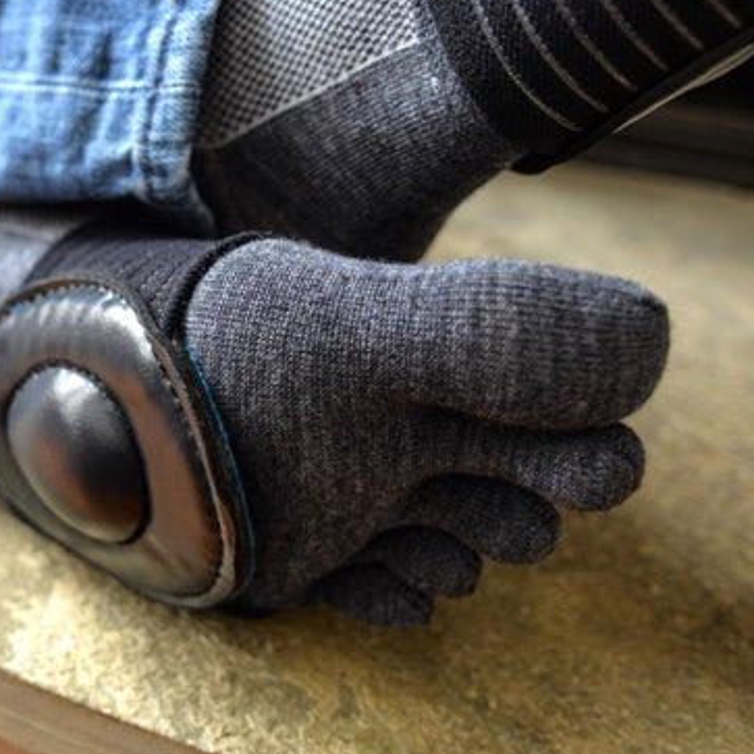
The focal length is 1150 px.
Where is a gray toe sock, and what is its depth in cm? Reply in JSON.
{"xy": [289, 381], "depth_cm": 29.3}
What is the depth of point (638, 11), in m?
0.272
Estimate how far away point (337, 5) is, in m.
0.322
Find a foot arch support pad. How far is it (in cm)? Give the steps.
Pixel: (104, 437)
Edges: (5, 308), (229, 599)
Size in pixels = sqrt((229 - 5)^2 + (599 - 308)^2) = 367 px
Physical size ≈ 9.9 cm
Depth = focal length * physical size / size in pixels = 1150 * 9.9 / 367 = 31.0 cm
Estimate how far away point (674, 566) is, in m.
0.380
